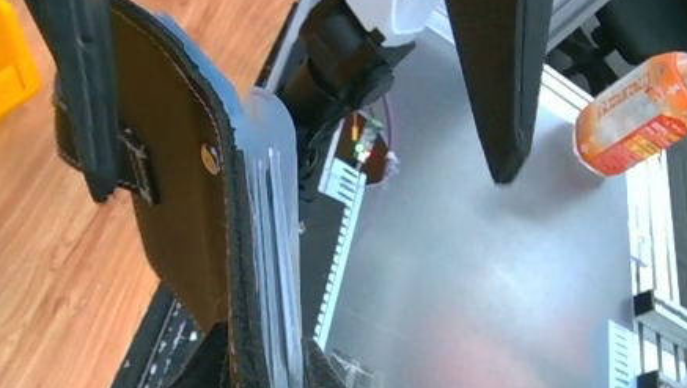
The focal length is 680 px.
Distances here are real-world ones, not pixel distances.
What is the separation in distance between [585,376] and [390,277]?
9.88 inches

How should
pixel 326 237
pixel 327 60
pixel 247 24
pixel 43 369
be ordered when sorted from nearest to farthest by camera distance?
1. pixel 43 369
2. pixel 327 60
3. pixel 326 237
4. pixel 247 24

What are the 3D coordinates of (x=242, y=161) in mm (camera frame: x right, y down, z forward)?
(-18, -6, 119)

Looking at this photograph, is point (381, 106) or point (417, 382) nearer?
point (417, 382)

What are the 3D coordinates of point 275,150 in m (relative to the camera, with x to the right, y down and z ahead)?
(-0.013, -0.008, 0.130)

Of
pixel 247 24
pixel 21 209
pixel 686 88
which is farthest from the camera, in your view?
pixel 686 88

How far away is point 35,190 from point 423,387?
14.37 inches

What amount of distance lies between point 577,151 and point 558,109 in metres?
0.071

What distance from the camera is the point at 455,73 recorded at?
87.1 centimetres

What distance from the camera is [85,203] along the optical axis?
0.509 metres

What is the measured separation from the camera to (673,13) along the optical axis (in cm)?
245.3

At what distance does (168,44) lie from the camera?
14.7cm

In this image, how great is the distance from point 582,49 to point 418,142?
2.023m

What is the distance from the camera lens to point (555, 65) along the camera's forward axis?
2.615 metres

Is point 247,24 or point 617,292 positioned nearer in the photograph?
point 247,24

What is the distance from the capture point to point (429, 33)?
2.903 feet

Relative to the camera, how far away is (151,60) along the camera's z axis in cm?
15.6

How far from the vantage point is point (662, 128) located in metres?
0.844

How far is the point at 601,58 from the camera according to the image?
8.359 feet

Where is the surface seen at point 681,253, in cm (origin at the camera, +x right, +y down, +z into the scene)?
(126.7, 23.2, 267.9)

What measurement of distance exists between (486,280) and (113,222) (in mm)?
387

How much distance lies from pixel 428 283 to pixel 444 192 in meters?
0.123

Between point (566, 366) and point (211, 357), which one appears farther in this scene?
point (566, 366)
